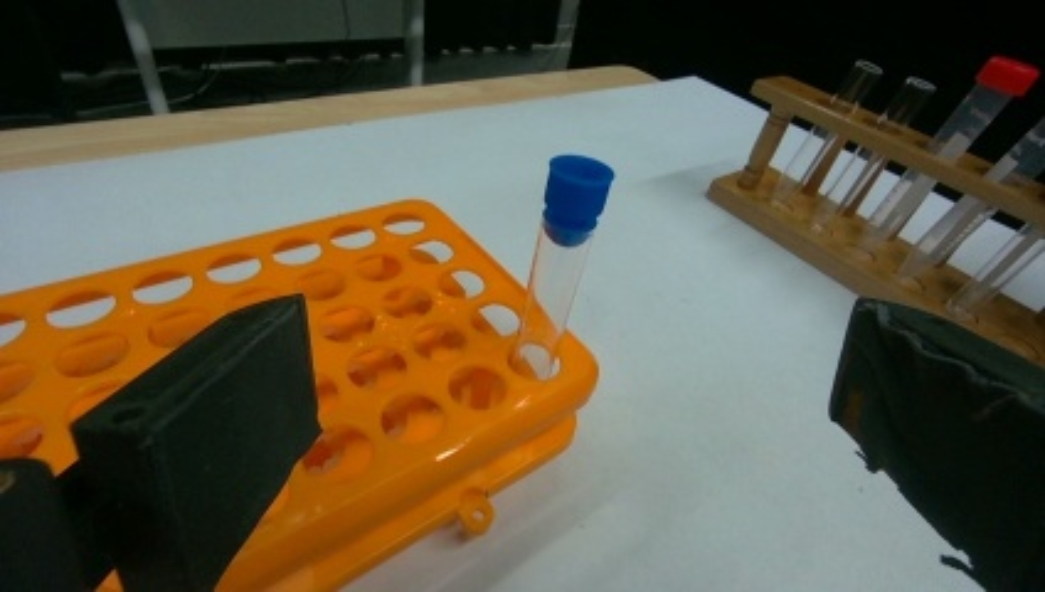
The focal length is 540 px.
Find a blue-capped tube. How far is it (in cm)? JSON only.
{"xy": [568, 260], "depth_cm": 14.6}
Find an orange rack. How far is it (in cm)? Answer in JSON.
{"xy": [370, 321], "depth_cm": 18.2}
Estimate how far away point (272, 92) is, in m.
1.806
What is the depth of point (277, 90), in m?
1.833
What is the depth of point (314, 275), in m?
0.195
